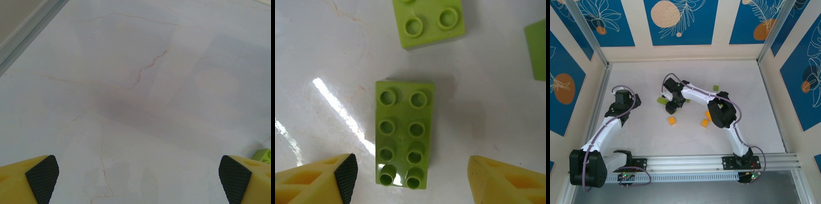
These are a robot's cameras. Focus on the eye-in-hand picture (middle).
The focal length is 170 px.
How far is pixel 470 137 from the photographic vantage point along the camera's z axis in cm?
10.9

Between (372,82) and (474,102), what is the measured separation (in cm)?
6.6

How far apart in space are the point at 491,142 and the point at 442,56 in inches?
2.52

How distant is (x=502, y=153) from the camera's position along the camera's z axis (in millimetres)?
109

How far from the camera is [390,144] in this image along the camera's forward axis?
0.096 meters

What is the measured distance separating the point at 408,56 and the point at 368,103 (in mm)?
40

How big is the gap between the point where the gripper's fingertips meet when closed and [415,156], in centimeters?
0.4

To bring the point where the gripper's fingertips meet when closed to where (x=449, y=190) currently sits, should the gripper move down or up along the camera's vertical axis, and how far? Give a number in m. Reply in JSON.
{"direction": "down", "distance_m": 0.030}

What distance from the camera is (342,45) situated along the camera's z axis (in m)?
0.105

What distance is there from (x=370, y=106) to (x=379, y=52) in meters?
0.036

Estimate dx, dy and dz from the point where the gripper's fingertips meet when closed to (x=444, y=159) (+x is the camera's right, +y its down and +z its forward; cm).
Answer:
(2.2, 0.6, 2.1)

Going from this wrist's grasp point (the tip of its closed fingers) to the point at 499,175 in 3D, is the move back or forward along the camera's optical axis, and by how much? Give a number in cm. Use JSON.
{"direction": "back", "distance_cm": 2.7}

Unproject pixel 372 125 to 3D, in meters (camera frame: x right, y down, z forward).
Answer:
(-0.026, 0.017, 0.115)

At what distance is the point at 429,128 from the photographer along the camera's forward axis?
9.1 centimetres

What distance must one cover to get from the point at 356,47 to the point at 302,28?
0.037 m

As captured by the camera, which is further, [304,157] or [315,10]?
[304,157]

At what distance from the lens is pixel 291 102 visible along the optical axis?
0.118 meters

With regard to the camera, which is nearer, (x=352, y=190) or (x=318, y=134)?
(x=352, y=190)

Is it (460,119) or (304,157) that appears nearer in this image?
(460,119)

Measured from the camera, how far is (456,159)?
113mm

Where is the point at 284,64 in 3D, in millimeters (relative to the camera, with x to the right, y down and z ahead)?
(-86, -26, 112)

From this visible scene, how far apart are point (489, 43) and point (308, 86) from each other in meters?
0.119

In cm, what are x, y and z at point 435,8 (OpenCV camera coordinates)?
(1.2, -4.4, 7.8)

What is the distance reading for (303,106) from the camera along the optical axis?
0.118m

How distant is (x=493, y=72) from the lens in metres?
0.099
